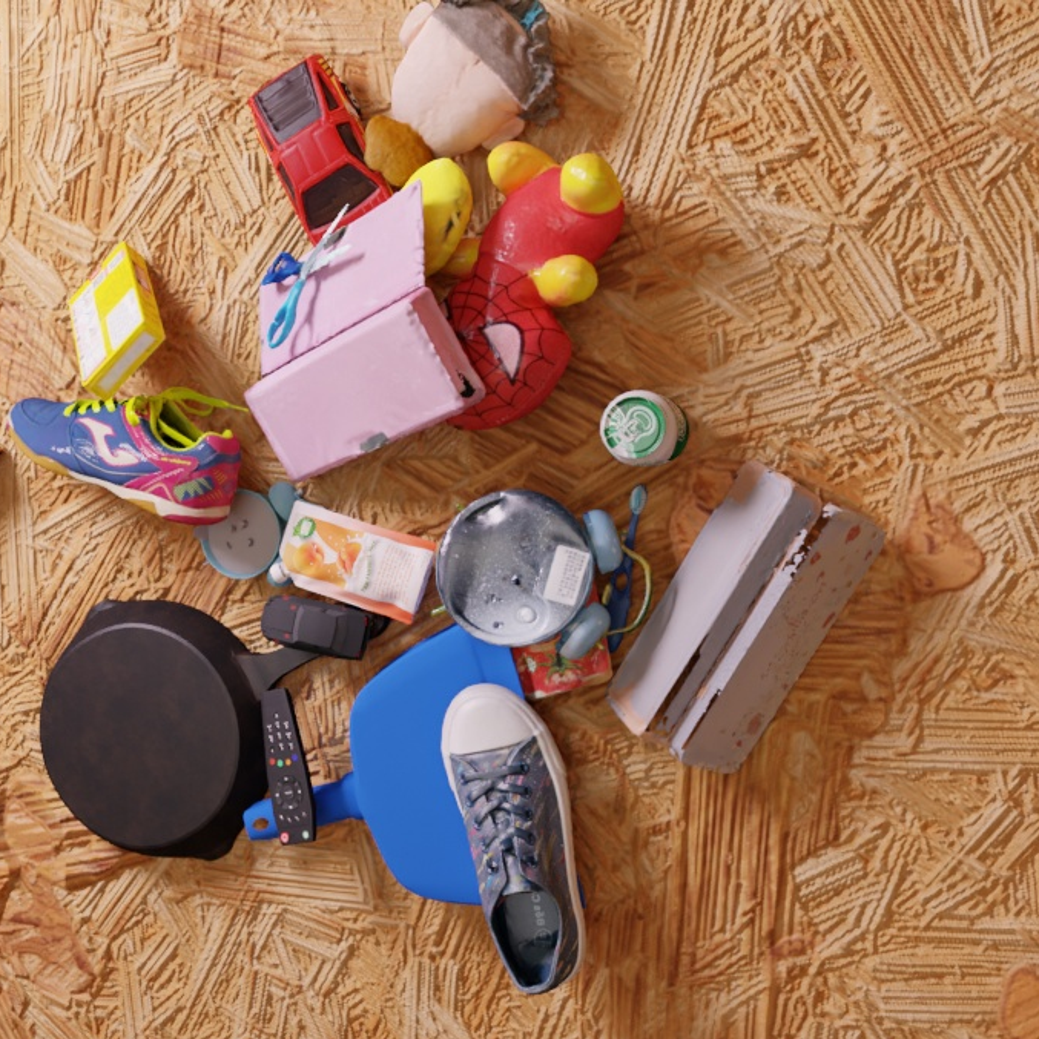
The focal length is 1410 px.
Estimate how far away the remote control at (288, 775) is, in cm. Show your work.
Edges: (276, 686), (298, 843)
Real span across the view ≈ 12.8 cm
Apparent span = √((298 - 276)² + (843 - 686)²) = 159 px
Depth = focal length · real span / apparent span = 1410 · 12.8 / 159 = 113.5 cm
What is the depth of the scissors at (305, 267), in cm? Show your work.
Edges: (347, 203), (269, 348)
Real span across the view ≈ 12.7 cm
Apparent span = √((347 - 269)² + (348 - 203)²) = 165 px
Depth = focal length · real span / apparent span = 1410 · 12.7 / 165 = 108.5 cm
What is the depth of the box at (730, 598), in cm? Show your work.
Edges: (832, 503), (671, 751)
Real span across the view ≈ 21.6 cm
Apparent span = √((832 - 671)² + (751 - 503)²) = 296 px
Depth = focal length · real span / apparent span = 1410 · 21.6 / 296 = 102.9 cm
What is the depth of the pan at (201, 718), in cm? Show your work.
Edges: (57, 659), (360, 657)
Real span across the view ≈ 25.7 cm
Apparent span = √((360 - 57)² + (659 - 657)²) = 303 px
Depth = focal length · real span / apparent span = 1410 · 25.7 / 303 = 119.6 cm
